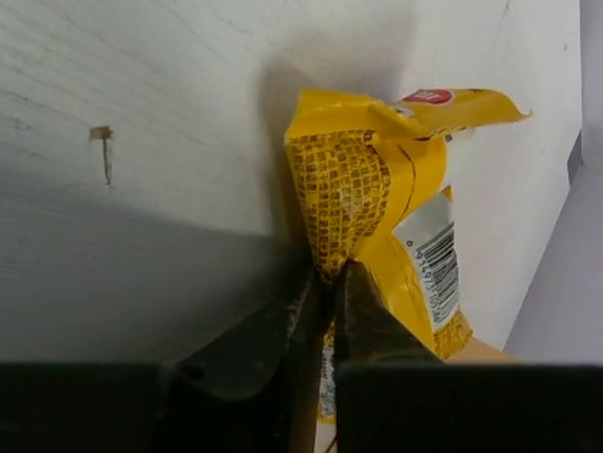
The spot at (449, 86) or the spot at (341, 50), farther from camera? The spot at (449, 86).
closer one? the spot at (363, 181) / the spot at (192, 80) The spot at (192, 80).
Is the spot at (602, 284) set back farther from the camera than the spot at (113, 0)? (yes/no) Yes.
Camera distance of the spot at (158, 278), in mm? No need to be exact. Around 103mm.
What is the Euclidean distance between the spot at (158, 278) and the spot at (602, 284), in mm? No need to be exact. Around 630mm.
